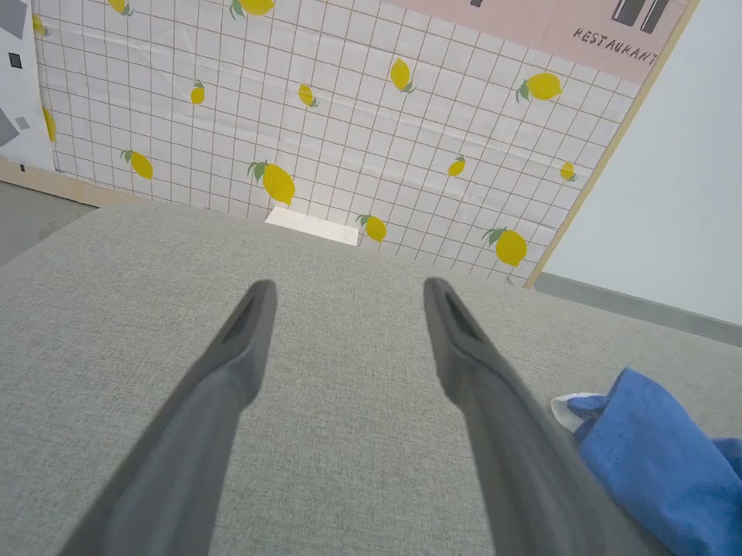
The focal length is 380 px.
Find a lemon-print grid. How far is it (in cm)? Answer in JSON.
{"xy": [120, 106], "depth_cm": 83.5}
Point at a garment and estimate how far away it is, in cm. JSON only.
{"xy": [722, 496], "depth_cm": 18.8}
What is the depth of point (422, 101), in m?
0.77
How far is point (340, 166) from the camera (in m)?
0.85
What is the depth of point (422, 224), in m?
0.91
